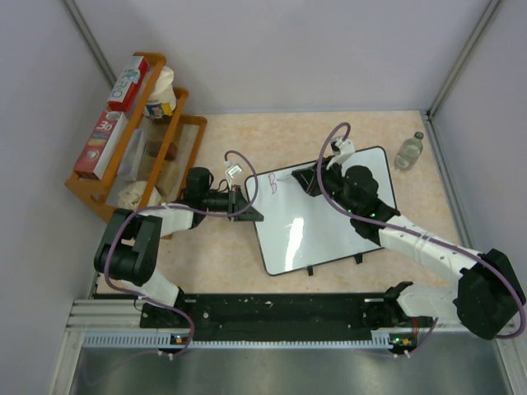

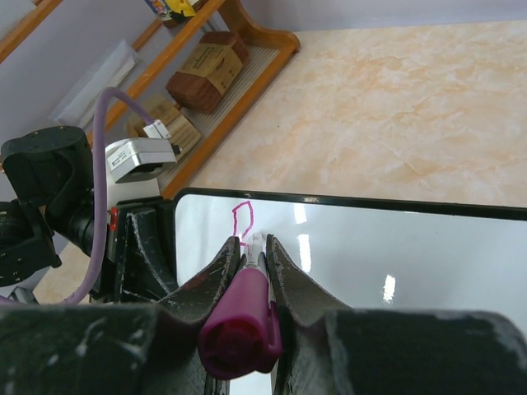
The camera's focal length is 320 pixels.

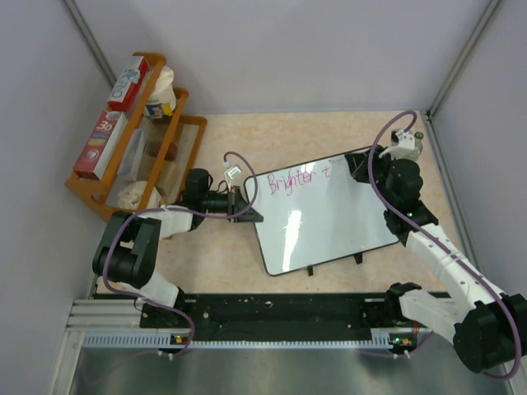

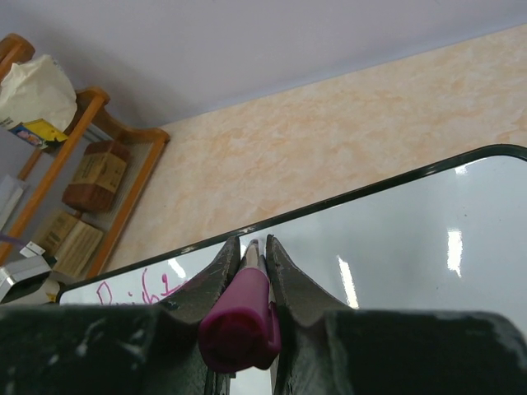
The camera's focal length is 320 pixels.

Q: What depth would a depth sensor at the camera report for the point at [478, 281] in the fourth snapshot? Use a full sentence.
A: From the look of it, the point at [478, 281] in the fourth snapshot is 6.7 inches from the camera.
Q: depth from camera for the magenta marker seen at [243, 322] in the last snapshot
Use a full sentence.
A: From the look of it, the magenta marker seen at [243, 322] in the last snapshot is 2.5 inches from the camera.
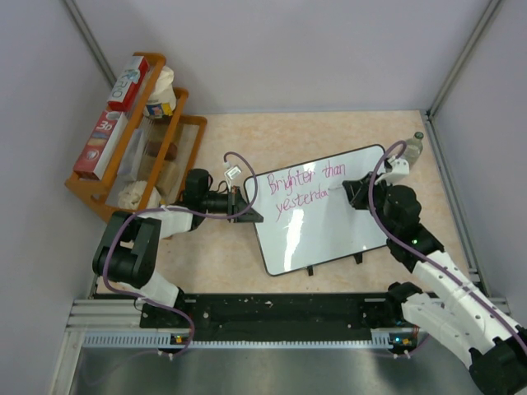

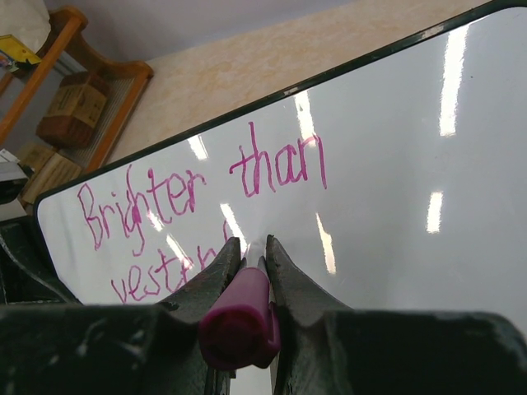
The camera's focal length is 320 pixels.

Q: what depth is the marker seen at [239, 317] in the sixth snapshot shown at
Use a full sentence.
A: The photo places the marker seen at [239, 317] in the sixth snapshot shown at a depth of 2.6 inches.
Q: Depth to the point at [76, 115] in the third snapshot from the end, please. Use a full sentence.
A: In camera coordinates, the point at [76, 115] in the third snapshot from the end has a depth of 24.6 inches.
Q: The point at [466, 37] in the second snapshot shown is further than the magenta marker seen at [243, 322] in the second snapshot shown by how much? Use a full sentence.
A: The point at [466, 37] in the second snapshot shown sits deeper in the scene than the magenta marker seen at [243, 322] in the second snapshot shown, by 15.0 inches.
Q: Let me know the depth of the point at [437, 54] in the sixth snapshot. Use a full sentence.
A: The point at [437, 54] in the sixth snapshot lies at roughly 6.6 inches from the camera.
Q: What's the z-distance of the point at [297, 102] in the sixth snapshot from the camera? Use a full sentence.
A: From the lens, the point at [297, 102] in the sixth snapshot is about 7.9 inches away.
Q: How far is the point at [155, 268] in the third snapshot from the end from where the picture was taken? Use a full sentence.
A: Along the camera's viewing axis, the point at [155, 268] in the third snapshot from the end is 10.6 inches out.
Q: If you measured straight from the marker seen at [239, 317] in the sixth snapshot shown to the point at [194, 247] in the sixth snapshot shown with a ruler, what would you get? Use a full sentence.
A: The marker seen at [239, 317] in the sixth snapshot shown and the point at [194, 247] in the sixth snapshot shown sit about 7.5 inches from each other.
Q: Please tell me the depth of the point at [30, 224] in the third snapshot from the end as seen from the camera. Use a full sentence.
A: The point at [30, 224] in the third snapshot from the end sits 26.5 inches from the camera.
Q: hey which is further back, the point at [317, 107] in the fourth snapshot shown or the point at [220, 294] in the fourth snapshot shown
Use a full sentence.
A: In terms of distance to the camera, between the point at [317, 107] in the fourth snapshot shown and the point at [220, 294] in the fourth snapshot shown the larger belongs to the point at [317, 107] in the fourth snapshot shown.
